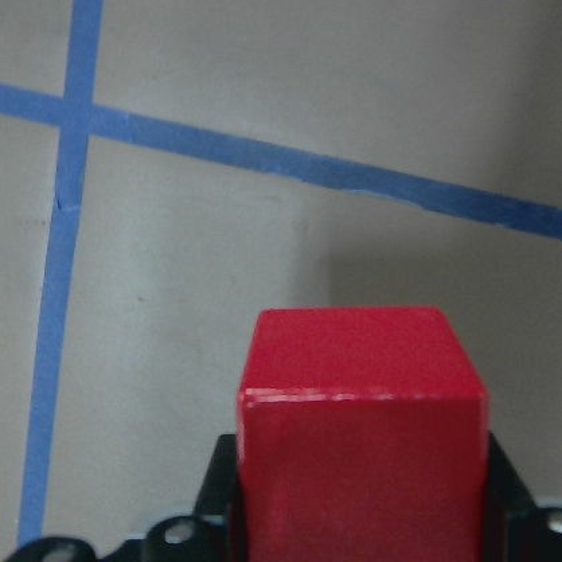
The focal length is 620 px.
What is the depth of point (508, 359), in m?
0.214
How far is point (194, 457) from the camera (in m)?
0.237
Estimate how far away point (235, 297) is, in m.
0.220
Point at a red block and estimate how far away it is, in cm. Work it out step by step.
Position in the image: (363, 401)
Opposite edges: (238, 434), (487, 434)
Size in pixels = 487 - 238 = 249 px
Actual size ~ 5.2 cm
Distance from the camera = focal length * actual size / size in pixels = 620 * 5.2 / 249 = 12.9 cm
